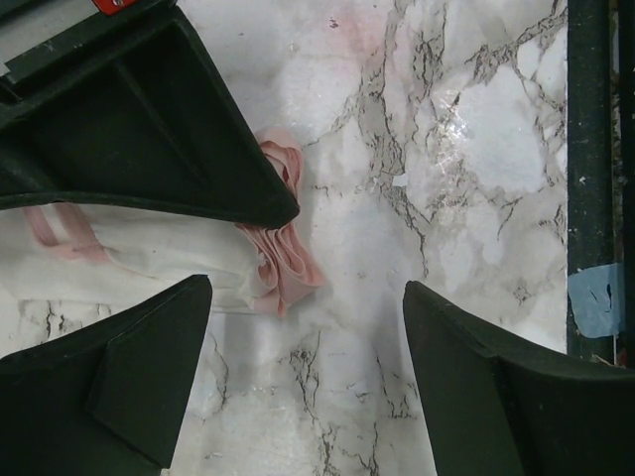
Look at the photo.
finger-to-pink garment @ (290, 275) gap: 20 millimeters
